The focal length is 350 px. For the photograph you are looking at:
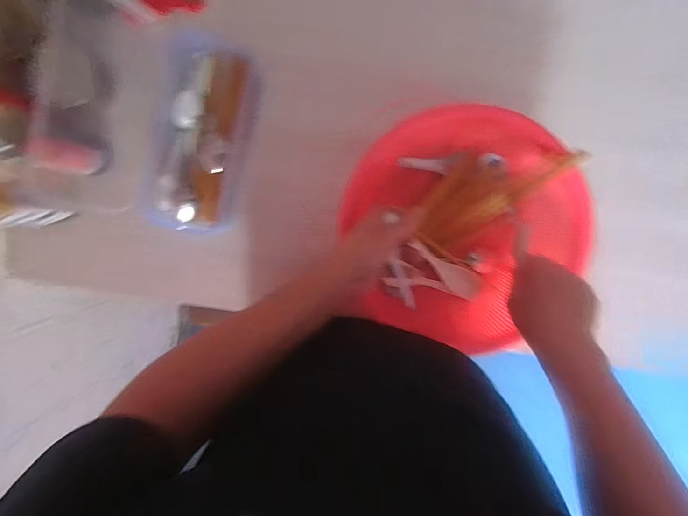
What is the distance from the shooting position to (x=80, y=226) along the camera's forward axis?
0.724 m

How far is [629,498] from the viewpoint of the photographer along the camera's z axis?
324 mm

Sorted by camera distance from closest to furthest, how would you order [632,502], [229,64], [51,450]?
[51,450] → [632,502] → [229,64]

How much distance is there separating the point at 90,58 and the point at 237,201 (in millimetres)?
277

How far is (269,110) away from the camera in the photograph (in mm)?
617

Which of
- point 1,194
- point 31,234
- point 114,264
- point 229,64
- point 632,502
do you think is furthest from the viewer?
point 114,264

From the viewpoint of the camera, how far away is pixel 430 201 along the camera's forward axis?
538mm

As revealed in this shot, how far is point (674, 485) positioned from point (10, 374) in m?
0.950

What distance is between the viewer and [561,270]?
0.369 metres

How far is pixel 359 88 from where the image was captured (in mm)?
661

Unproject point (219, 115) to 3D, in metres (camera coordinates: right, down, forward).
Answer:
(-0.190, -0.217, 0.537)

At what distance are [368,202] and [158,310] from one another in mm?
792

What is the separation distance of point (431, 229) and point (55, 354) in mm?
796

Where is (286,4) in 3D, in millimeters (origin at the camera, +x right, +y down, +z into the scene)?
(-94, -418, 581)

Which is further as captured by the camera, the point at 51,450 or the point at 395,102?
the point at 395,102

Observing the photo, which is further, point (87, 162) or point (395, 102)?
point (395, 102)

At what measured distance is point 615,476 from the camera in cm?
33.5

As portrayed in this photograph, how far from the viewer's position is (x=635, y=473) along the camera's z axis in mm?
324

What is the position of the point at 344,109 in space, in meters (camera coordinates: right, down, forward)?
(0.001, -0.281, 0.667)

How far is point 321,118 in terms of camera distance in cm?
65.9

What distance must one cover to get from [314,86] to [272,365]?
0.497 meters

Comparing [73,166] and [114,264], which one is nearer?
[73,166]

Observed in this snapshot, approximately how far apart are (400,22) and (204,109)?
0.379 meters
